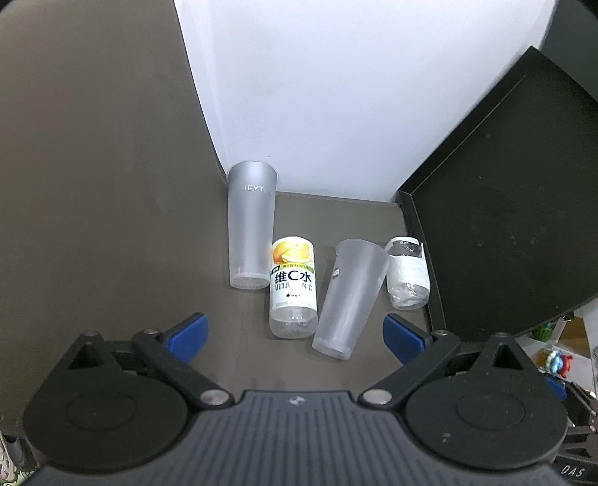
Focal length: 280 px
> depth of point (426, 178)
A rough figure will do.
The depth is 49cm.
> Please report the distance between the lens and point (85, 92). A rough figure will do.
Looks like 11cm.
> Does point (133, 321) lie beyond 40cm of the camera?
no
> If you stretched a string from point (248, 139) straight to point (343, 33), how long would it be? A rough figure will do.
Estimated: 24cm.
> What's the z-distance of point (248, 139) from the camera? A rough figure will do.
Depth: 44cm.
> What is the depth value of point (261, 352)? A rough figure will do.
34cm, roughly.
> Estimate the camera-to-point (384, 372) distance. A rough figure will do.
It's about 36cm away.
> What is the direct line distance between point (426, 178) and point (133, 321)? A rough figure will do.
Best guess: 52cm.
